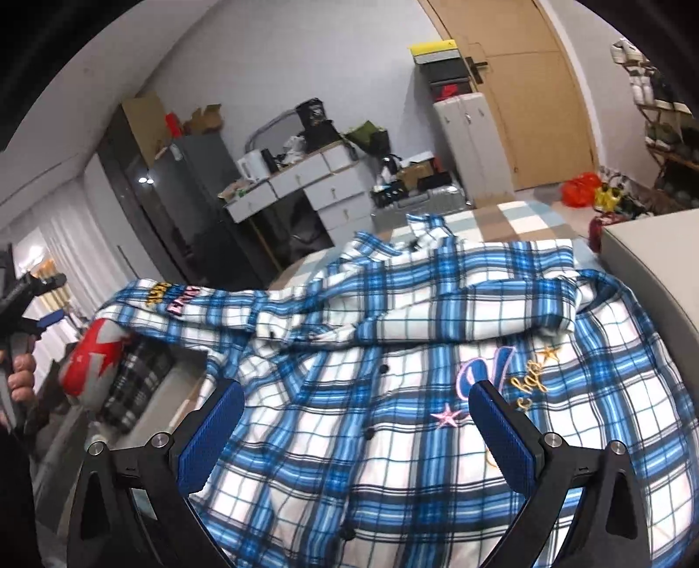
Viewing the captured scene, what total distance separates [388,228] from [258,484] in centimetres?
123.0

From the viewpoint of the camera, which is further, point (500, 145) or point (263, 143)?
point (263, 143)

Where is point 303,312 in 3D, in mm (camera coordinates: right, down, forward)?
(-75, 15, 380)

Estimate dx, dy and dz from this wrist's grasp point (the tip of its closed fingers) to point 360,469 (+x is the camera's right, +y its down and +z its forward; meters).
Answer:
(0.002, 0.099, 0.060)

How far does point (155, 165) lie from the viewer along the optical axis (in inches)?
56.17

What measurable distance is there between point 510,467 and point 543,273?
0.258 meters

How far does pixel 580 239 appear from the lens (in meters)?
0.303

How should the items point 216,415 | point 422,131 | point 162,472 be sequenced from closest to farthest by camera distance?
point 162,472 → point 216,415 → point 422,131

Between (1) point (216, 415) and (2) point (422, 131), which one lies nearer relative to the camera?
(1) point (216, 415)

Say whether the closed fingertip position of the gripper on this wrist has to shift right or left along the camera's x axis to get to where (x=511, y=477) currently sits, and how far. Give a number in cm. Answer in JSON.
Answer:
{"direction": "right", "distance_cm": 4.8}

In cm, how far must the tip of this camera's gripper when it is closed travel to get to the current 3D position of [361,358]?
17.5

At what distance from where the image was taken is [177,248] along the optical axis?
6.366 feet

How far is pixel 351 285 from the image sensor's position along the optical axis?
352mm

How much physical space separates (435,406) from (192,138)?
7.008ft

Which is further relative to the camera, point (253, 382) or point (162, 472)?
point (253, 382)

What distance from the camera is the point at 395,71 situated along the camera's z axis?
1235 millimetres

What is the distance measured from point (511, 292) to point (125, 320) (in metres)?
0.610

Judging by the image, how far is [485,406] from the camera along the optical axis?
0.089 metres

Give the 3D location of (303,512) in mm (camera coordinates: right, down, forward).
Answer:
(-44, 173, 169)

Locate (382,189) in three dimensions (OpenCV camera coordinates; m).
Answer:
(0.123, -0.534, 1.211)

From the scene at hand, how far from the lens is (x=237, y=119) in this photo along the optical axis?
157.2 centimetres

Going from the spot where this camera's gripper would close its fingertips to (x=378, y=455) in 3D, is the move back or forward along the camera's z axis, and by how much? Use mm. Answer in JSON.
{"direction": "forward", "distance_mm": 63}

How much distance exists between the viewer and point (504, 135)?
135.9cm

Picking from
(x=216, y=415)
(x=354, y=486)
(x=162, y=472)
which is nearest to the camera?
(x=162, y=472)

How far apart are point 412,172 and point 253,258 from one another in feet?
4.047

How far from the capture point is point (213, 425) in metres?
0.074

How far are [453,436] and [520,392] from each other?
69 millimetres
